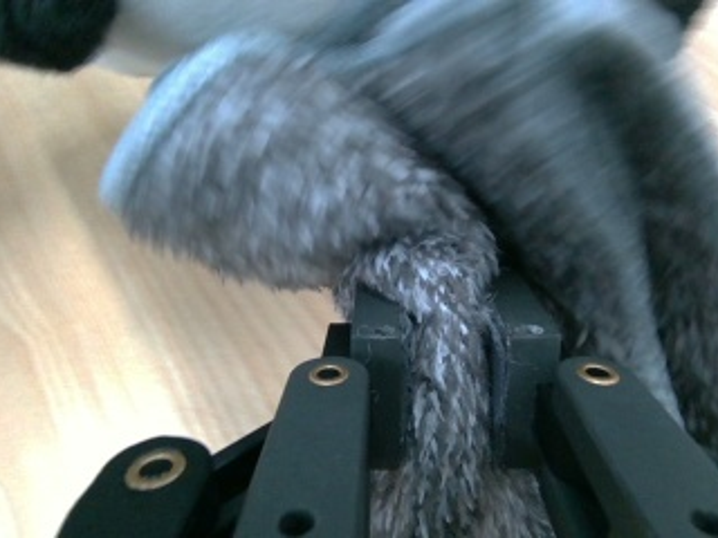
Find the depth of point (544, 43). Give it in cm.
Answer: It's roughly 7.0 cm from the lens.
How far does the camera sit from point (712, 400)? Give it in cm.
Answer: Around 8.6 cm.
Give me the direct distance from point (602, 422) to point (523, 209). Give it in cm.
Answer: Straight line: 3.7 cm.
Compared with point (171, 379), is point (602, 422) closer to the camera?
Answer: Yes.
